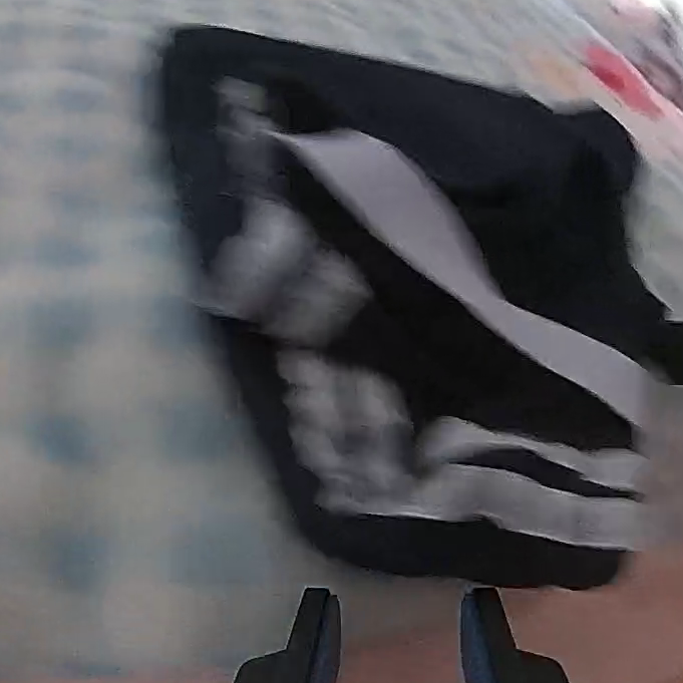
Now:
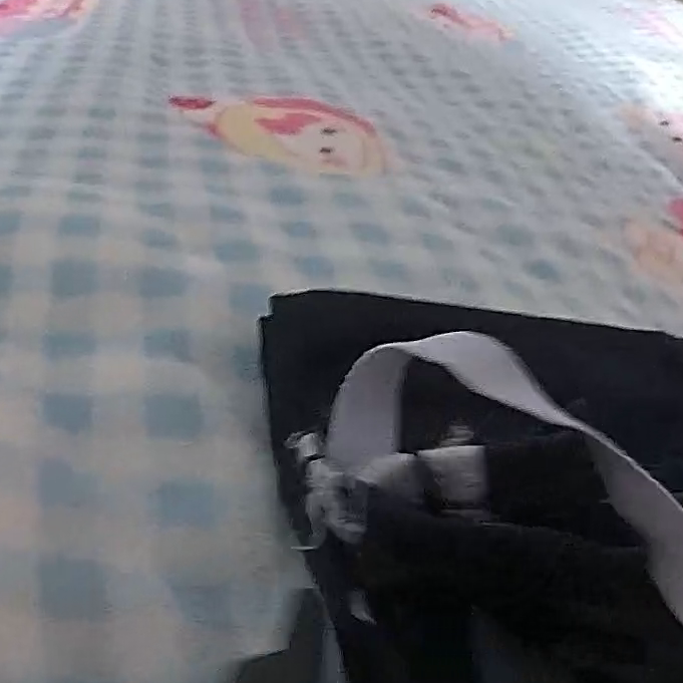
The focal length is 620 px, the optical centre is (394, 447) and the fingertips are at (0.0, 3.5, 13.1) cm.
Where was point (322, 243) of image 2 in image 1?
[225, 18]
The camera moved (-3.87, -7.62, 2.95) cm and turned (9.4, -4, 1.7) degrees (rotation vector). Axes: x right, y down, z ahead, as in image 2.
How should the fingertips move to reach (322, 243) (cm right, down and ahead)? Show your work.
In image 1: (225, 18)
Lens distortion: too large to triangulate
Depth by eye: about 24.1 cm
Right of the camera: about -2.9 cm
Down from the camera: about -8.3 cm
Offset = (right, down, depth) - fingertips = (-2.9, -8.3, 24.1) - (0.0, 3.5, 13.1) = (-2.9, -11.8, 11.0) cm
Between the fingers? no
